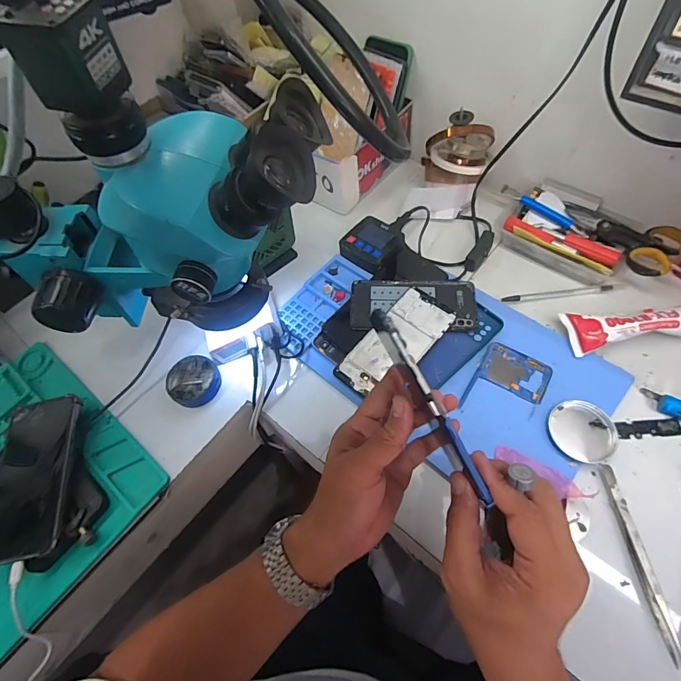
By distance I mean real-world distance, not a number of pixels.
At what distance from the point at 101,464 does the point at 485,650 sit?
42.5cm

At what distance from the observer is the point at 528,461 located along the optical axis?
413mm

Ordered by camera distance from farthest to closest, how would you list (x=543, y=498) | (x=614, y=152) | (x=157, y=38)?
1. (x=157, y=38)
2. (x=614, y=152)
3. (x=543, y=498)

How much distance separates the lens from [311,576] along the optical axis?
1.029 feet

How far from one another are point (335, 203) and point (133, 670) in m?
0.574

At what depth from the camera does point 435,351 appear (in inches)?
19.00

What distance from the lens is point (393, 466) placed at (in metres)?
0.353

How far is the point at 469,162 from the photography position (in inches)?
22.37

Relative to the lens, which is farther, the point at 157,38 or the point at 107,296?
the point at 157,38

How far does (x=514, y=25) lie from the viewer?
1.526 ft

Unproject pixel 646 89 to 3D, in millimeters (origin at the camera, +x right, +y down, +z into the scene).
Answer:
(250, -205, 331)

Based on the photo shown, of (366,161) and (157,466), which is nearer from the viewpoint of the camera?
(157,466)

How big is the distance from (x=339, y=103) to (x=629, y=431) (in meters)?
0.445

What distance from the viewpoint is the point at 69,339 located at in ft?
1.880

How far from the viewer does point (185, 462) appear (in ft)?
1.505

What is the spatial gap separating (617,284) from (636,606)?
35.1cm

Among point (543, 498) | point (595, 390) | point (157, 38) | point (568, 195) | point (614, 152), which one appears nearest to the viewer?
point (543, 498)

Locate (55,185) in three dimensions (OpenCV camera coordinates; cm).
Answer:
(-41.6, -22.7, 59.1)

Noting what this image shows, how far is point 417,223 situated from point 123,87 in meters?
0.409

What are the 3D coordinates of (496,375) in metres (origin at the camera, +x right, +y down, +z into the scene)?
(0.178, 0.039, 0.462)

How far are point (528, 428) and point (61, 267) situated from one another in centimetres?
48.5

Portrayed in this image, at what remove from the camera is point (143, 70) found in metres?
0.639
